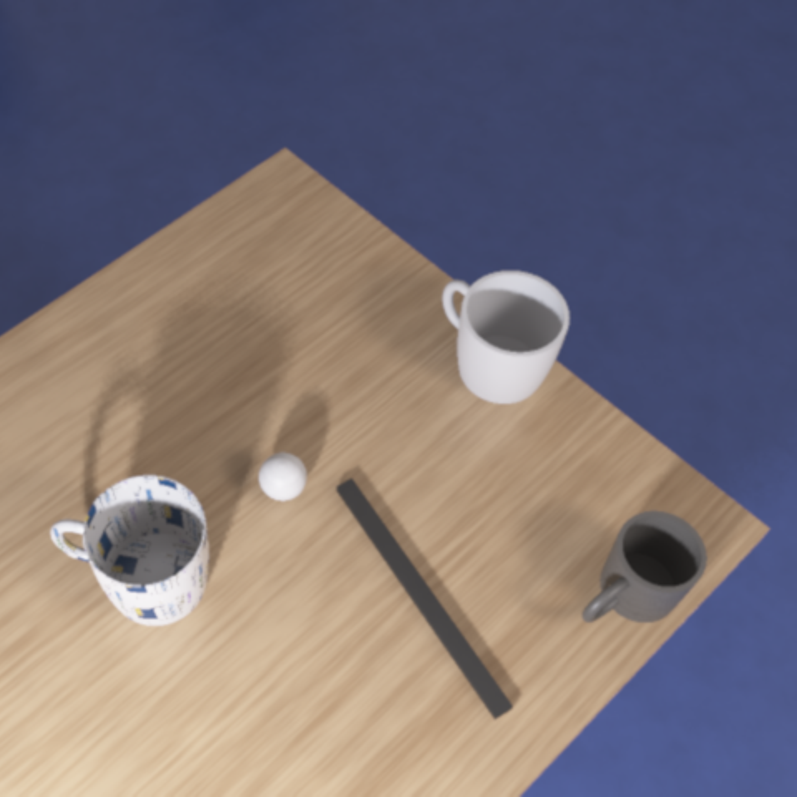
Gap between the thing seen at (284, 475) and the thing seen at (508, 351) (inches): 7
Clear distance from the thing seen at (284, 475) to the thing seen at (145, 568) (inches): 3
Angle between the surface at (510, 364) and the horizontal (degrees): 90
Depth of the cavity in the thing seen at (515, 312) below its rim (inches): 3
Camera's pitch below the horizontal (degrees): 57
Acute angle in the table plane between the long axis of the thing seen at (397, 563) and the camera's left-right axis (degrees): 56
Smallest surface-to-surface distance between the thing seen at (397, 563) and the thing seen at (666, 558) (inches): 3
